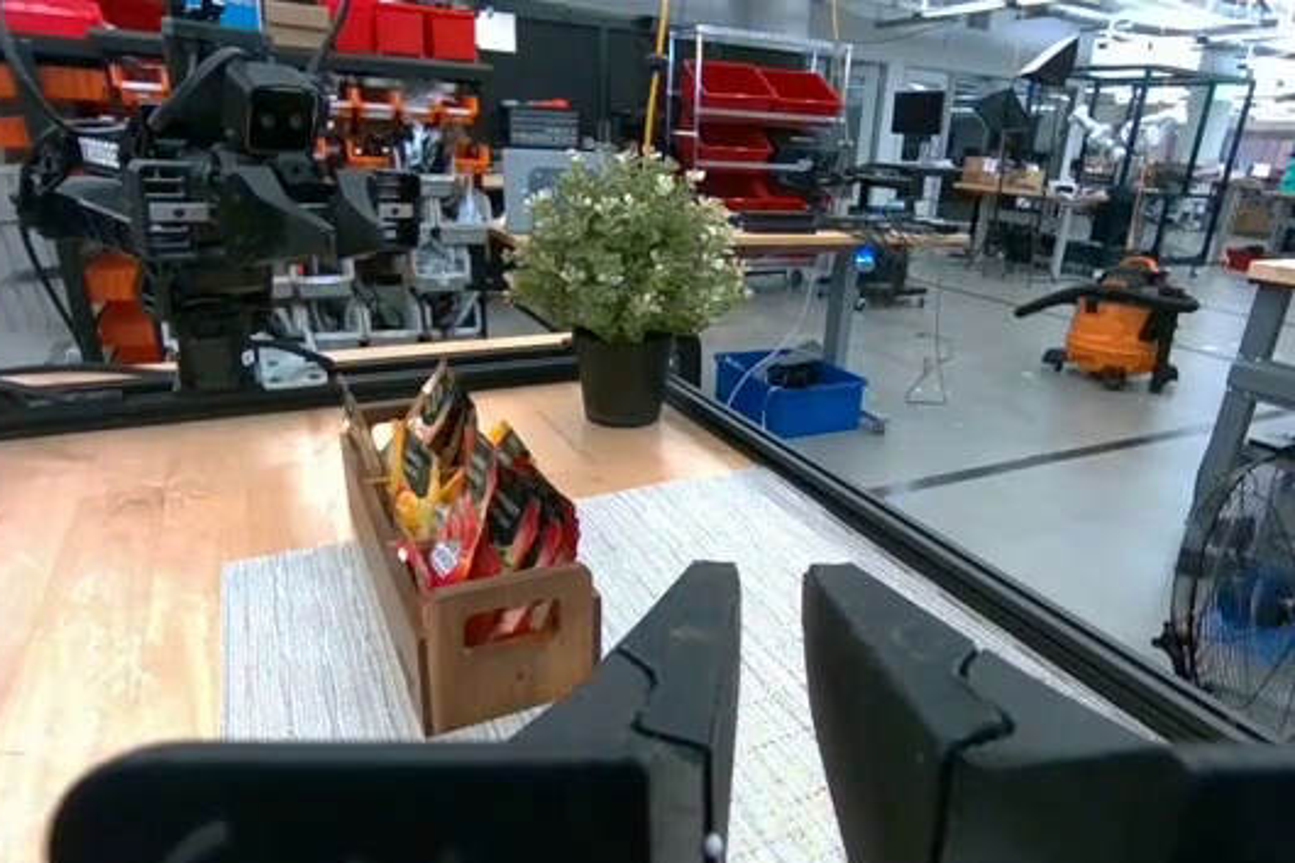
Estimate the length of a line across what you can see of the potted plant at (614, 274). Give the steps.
Real size ≈ 15.0 cm
Endpoints: (534, 216), (695, 334)
Size in pixels = √((695 − 534)² + (334 − 216)²) = 200 px
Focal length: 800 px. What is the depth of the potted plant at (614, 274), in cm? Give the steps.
Depth = focal length × real size ÷ size in pixels = 800 × 15.0 ÷ 200 = 60.0 cm
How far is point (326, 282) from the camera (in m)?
2.116
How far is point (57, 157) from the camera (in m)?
0.665
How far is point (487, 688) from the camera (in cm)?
32.9
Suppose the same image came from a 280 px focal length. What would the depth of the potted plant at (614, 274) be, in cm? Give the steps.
Depth = focal length × real size ÷ size in pixels = 280 × 15.0 ÷ 200 = 21.0 cm
